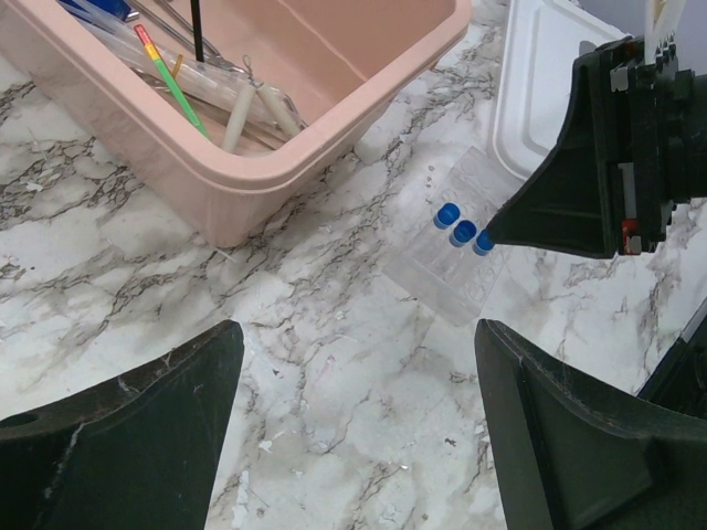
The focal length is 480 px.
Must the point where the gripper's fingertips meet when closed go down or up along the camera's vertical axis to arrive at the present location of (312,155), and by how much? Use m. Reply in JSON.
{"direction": "up", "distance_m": 0.070}

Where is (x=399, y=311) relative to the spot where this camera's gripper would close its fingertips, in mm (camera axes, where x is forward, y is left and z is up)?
(217, -33, -15)

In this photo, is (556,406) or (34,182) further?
(34,182)

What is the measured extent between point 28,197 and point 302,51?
0.23 meters

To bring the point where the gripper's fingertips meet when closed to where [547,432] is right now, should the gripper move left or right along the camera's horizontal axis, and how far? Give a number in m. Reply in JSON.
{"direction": "right", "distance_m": 0.034}

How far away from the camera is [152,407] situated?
90mm

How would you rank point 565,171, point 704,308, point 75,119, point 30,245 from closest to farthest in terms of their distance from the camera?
1. point 565,171
2. point 30,245
3. point 75,119
4. point 704,308

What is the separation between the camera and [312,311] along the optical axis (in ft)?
1.13

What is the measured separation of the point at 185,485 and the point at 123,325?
227 millimetres

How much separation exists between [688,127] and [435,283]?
8.49 inches

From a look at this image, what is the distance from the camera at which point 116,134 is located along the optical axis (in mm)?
294

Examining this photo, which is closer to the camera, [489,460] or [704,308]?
[489,460]

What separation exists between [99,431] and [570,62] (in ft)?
1.93

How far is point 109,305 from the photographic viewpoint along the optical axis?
30.7 centimetres

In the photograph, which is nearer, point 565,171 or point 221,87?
point 565,171

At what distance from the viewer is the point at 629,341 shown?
0.43 meters

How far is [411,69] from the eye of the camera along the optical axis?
0.845 feet

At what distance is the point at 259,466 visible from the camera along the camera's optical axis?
0.30 metres

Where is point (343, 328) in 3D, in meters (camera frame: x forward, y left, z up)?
(0.348, 0.007, -0.046)

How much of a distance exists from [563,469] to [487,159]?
40.7 cm

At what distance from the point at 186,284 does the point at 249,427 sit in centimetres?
10.3

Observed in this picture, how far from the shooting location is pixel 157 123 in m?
0.20

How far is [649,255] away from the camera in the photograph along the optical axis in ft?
1.56

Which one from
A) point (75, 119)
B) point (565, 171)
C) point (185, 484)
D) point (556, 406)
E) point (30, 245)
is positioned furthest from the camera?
point (75, 119)

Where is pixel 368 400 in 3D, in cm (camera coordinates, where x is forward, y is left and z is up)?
(33.5, -1.1, -9.5)

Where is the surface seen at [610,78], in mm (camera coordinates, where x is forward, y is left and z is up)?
(197, -110, 80)

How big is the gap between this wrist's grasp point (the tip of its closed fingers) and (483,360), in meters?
0.04
